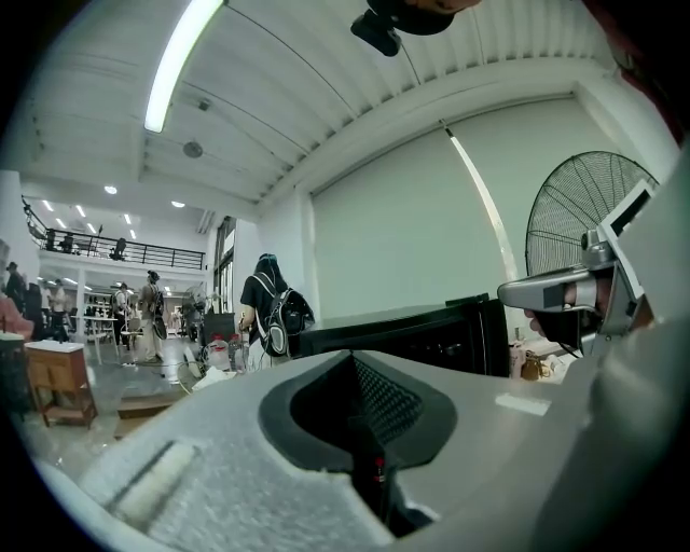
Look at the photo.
<question>Give me the depth of the fridge at (431, 329).</question>
<answer>0.29 metres</answer>
<question>depth from camera for the spot at (216, 141)</question>
<answer>1.23 metres</answer>
<question>Would the spot at (421, 275) be more than 0.6 metres from the camera in this shot?</question>
<answer>Yes</answer>
<question>Is the camera closer to the spot at (443, 231) than to the spot at (203, 318)?</question>
<answer>Yes</answer>
<question>Quick one: depth of the spot at (374, 339)?</question>
<answer>0.28 metres</answer>
<question>Please determine how far apart the fridge at (431, 329) and the spot at (331, 169) are.</question>
<answer>1.99 metres</answer>
<question>Range to the spot at (331, 169)?</question>
<answer>1.75 metres</answer>
<question>From the camera, how far is the spot at (223, 199)?</question>
<answer>2.08 metres</answer>
